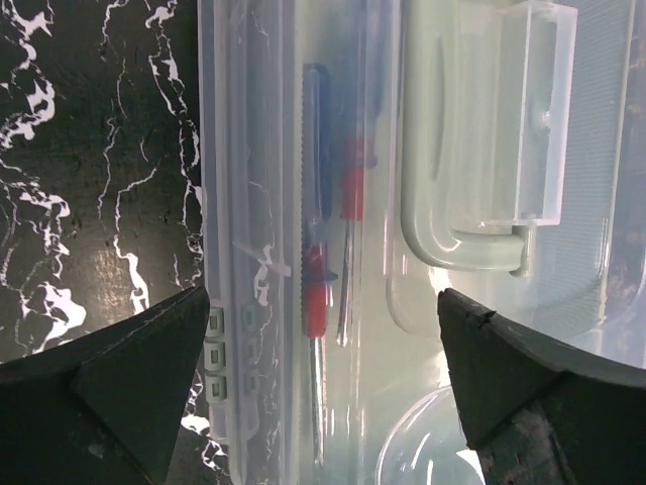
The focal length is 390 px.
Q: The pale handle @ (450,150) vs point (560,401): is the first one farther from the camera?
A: Yes
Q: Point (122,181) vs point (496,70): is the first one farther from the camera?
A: Yes
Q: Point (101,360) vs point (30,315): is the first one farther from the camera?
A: No
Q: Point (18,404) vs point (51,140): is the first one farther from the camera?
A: No
